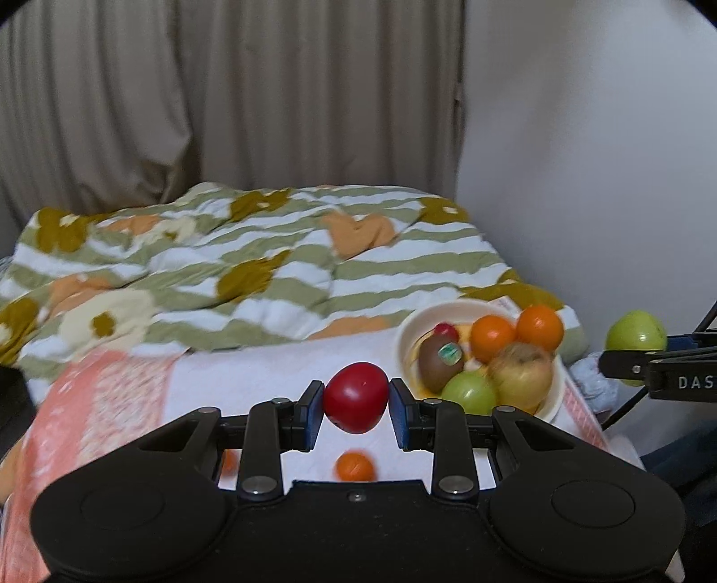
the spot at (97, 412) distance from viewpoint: 29.2 centimeters
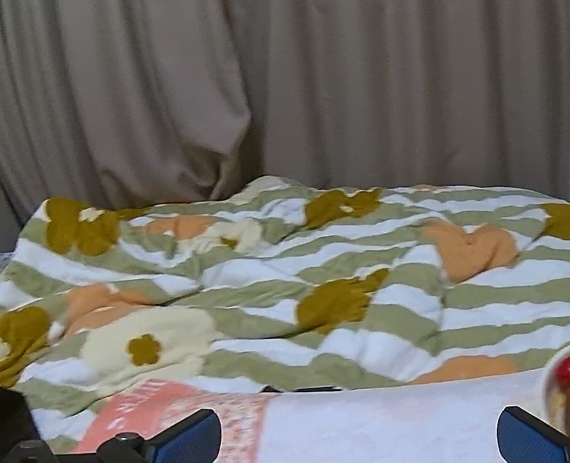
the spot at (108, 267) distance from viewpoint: 104.5 centimeters
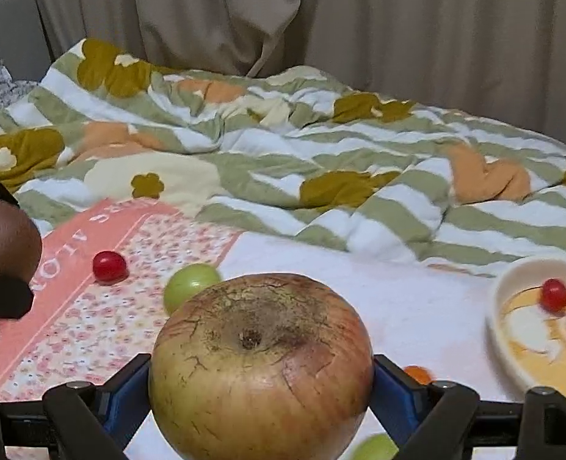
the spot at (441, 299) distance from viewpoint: 41.1 centimeters
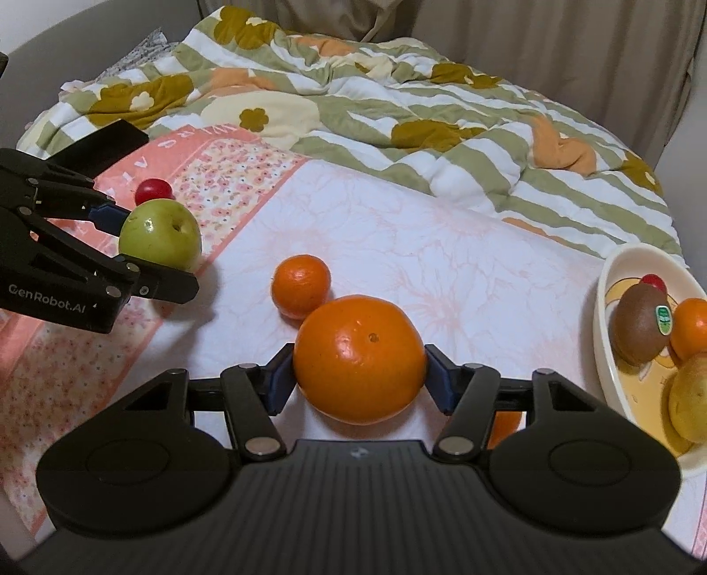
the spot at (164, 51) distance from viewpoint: 91.6 centimeters
